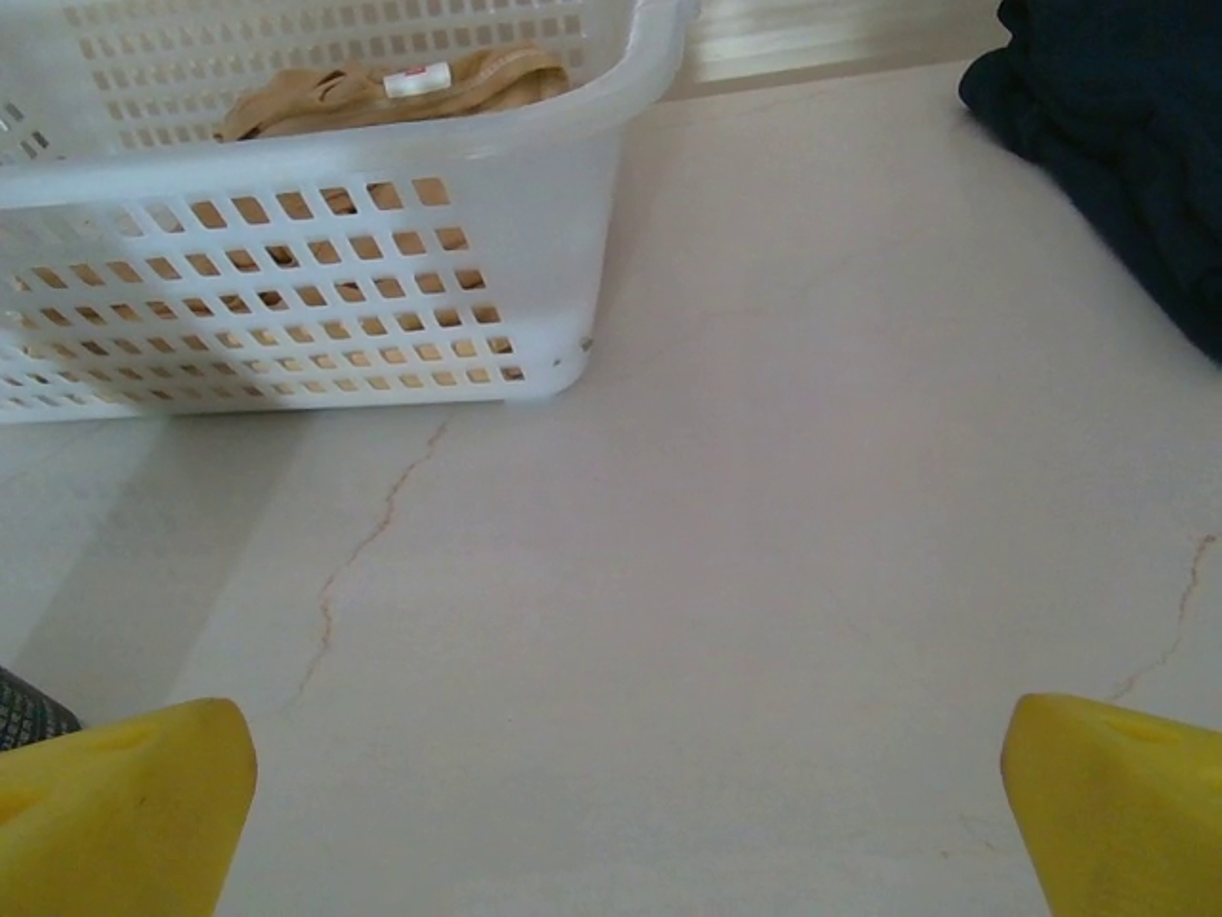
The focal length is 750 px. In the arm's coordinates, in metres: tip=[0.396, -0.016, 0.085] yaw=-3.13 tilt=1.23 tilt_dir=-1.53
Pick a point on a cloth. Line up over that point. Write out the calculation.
Cloth: pixel (1100, 94)
Spot straight below the gripper: (664, 897)
Offset right in the picture ≈ 0.175 m
Offset up in the picture ≈ 0.243 m
Picture right, in the arm's axes = (cos(yaw), sin(yaw)) = (cos(-3.13), sin(-3.13)) = (-1.000, -0.012)
Picture up, in the arm's axes = (-sin(yaw), cos(yaw)) = (0.012, -1.000)
Move = offset right × picture right + offset up × picture up = 0.175 × (-1.000, -0.012) + 0.243 × (0.012, -1.000) = (-0.172, -0.245) m
New position = tip + move = (0.396, -0.016) + (-0.172, -0.245) = (0.224, -0.261) m
Length of the move = √((-0.172)² + (-0.245)²) = 0.299 m
Lined up before moving (within 0.02 m)? 0.299 ≥ 0.02, so no
